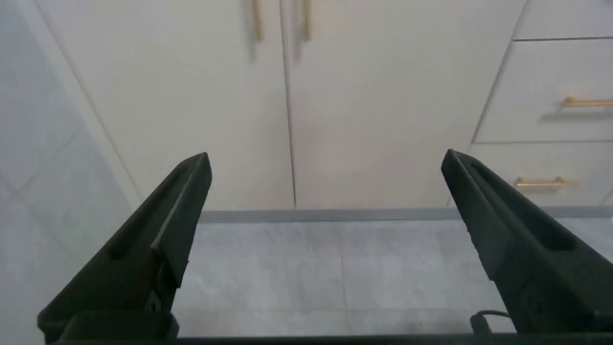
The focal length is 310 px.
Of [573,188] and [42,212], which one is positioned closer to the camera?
[42,212]

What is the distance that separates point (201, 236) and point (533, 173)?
2.821ft

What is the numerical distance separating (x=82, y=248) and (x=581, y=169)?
110.8 cm

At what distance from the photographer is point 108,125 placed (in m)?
0.635

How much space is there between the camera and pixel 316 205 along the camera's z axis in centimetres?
79.9

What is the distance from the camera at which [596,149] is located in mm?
674

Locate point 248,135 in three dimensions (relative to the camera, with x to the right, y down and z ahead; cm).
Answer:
(-11.6, -8.7, 65.1)

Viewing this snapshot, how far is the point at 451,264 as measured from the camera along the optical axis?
30.95 inches

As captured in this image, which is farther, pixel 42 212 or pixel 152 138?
pixel 152 138

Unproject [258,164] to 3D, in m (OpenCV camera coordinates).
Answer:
(-0.104, -0.029, 0.703)

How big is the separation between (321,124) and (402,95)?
0.540 feet

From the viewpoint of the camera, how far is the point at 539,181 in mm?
741

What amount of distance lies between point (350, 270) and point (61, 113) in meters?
0.684

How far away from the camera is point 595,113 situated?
0.615 meters

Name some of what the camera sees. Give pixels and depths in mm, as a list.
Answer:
- grey floor [326, 268]: 780 mm

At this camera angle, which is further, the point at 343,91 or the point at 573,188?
the point at 573,188

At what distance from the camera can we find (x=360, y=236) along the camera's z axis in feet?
2.753

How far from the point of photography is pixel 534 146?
0.669 m
